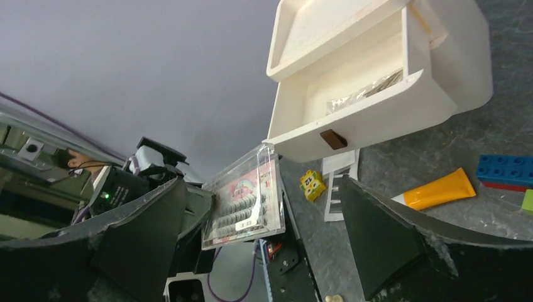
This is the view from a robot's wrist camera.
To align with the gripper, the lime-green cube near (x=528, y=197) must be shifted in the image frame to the left.
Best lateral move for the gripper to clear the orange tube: left.
